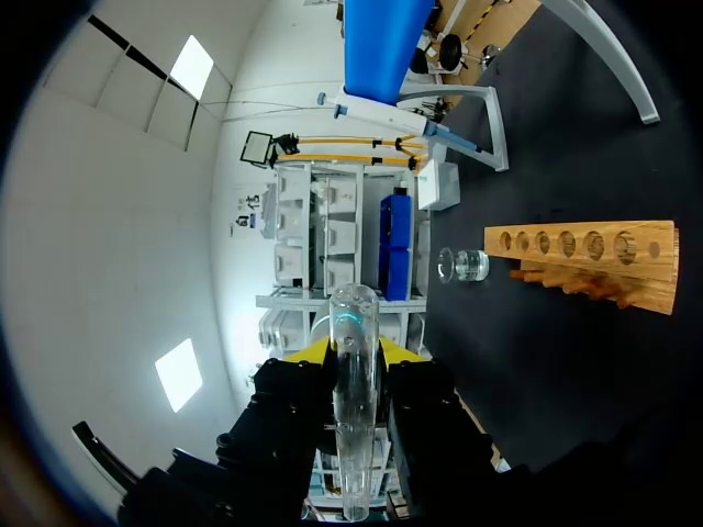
For the surface at (166, 172) and the surface at (274, 115), whose distance to the camera is larger? Answer: the surface at (274, 115)
What's the 3D distance the surface at (274, 115) to the surface at (166, 172)? Answer: ~137 cm
Given 500 cm, is the surface at (252, 127) nearer the camera than that? Answer yes or no. Answer: yes
Please tell me the depth of the surface at (209, 355) as seen from the camera. Answer: ~218 cm
